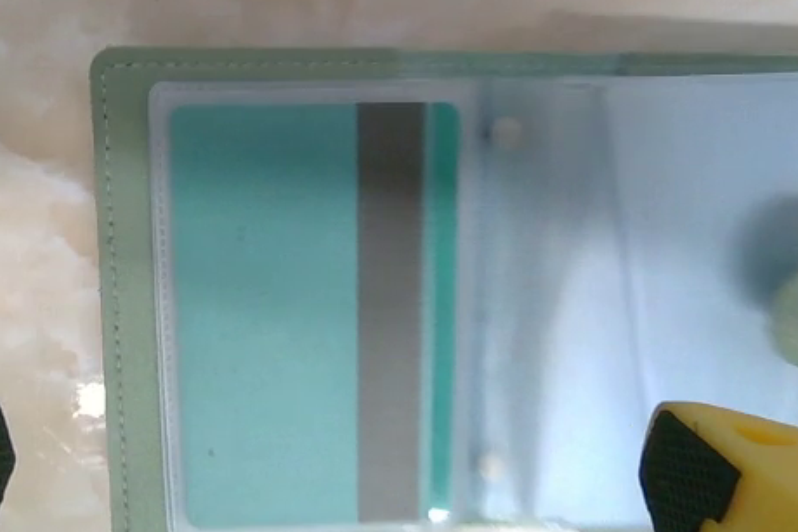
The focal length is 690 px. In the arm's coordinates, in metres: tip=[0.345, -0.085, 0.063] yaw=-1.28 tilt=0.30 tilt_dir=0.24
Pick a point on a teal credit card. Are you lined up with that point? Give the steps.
Teal credit card: at (268, 317)
Going straight down, the gripper lands at: (318, 326)
Gap right in the picture ≈ -0.010 m
Gap up in the picture ≈ 0.002 m
Picture right, in the arm's axes = (cos(yaw), sin(yaw)) = (cos(-1.28), sin(-1.28)) = (0.287, -0.958)
Picture up, in the arm's axes = (-sin(yaw), cos(yaw)) = (0.958, 0.287)
Move = gap right × picture right + gap up × picture up = -0.010 × (0.287, -0.958) + 0.002 × (0.958, 0.287) = (-0.001, 0.010) m
New position = tip + move = (0.345, -0.085) + (-0.001, 0.010) = (0.344, -0.075) m
Length of the move = √((-0.001)² + 0.010²) = 0.010 m
Lined up (within 0.02 m)? 0.010 < 0.02, so yes
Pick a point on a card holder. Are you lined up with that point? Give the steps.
Card holder: at (125, 283)
Going straight down, the gripper lands at: (318, 326)
Gap right in the picture ≈ -0.040 m
Gap up in the picture ≈ 0.005 m
Picture right, in the arm's axes = (cos(yaw), sin(yaw)) = (cos(-1.28), sin(-1.28)) = (0.287, -0.958)
Picture up, in the arm's axes = (-sin(yaw), cos(yaw)) = (0.958, 0.287)
Move = gap right × picture right + gap up × picture up = -0.040 × (0.287, -0.958) + 0.005 × (0.958, 0.287) = (-0.007, 0.040) m
New position = tip + move = (0.345, -0.085) + (-0.007, 0.040) = (0.338, -0.045) m
Length of the move = √((-0.007)² + 0.040²) = 0.041 m
Lined up (within 0.02 m)? 0.041 ≥ 0.02, so no
